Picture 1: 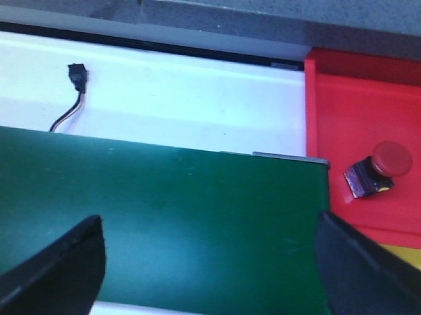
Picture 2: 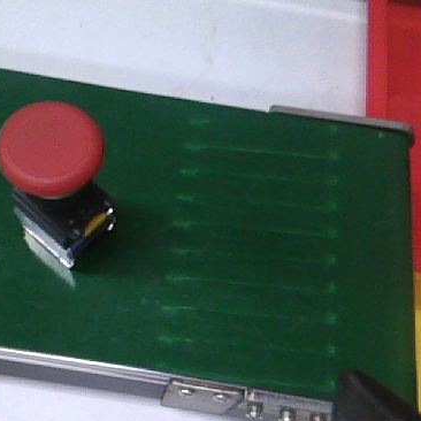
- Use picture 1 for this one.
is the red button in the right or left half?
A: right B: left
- A
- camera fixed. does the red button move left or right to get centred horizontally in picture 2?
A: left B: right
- B
